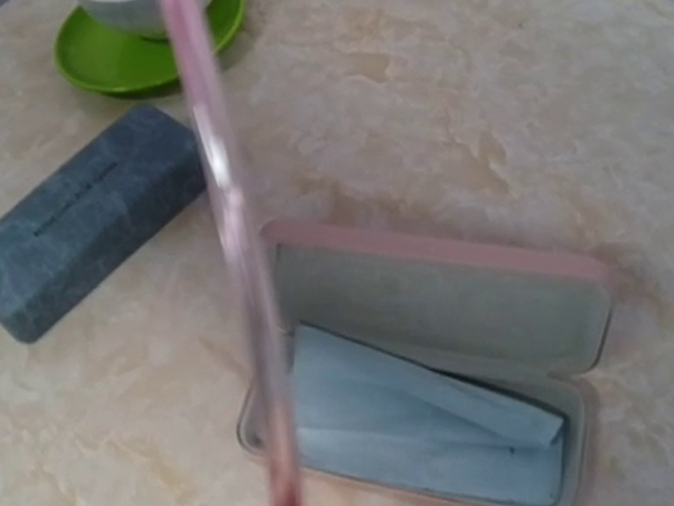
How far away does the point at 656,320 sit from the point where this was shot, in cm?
38.1 cm
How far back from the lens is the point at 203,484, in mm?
363 mm
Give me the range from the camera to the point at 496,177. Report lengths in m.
0.446 m
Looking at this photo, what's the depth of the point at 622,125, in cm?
45.6 cm
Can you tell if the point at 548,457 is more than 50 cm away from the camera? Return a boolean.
False
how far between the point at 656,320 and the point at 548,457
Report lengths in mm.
98 mm
